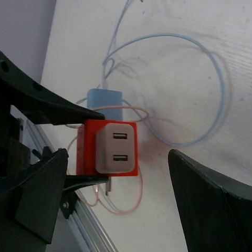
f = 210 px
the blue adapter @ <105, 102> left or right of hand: left
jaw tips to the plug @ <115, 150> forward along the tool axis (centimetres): 1.3
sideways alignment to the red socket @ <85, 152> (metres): 0.032 left
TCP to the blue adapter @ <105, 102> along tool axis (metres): 0.097
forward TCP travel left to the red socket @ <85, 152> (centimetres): 3.0
